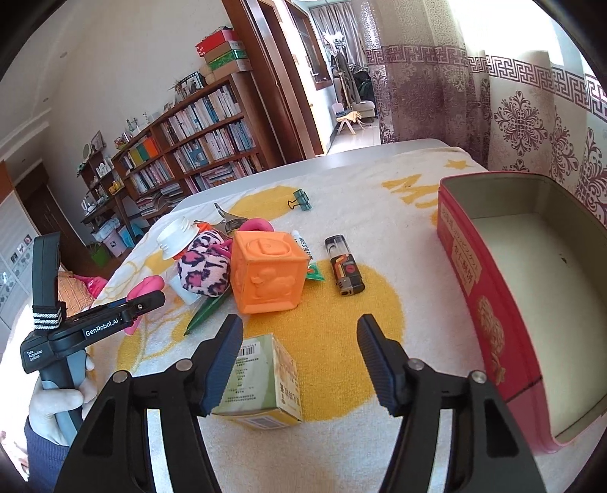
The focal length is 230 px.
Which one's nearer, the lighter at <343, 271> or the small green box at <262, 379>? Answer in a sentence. Looking at the lighter at <343, 271> and the small green box at <262, 379>, the camera sits closer to the small green box.
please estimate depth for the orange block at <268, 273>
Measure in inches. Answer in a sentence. The estimated depth of the orange block at <268, 273> from the camera is 7.0 inches.
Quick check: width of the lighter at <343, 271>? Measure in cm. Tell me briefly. Width-wise, the lighter at <343, 271> comes in at 2.3 centimeters.
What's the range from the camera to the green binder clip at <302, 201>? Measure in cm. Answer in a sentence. Looking through the camera, the green binder clip at <302, 201> is about 33.7 centimeters away.
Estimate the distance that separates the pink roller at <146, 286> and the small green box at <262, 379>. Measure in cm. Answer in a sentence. The real-world distance between the pink roller at <146, 286> and the small green box at <262, 379> is approximately 19.2 centimeters.
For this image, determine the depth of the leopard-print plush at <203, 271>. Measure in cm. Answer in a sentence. From the viewpoint of this photo, the leopard-print plush at <203, 271> is 19.7 centimeters away.
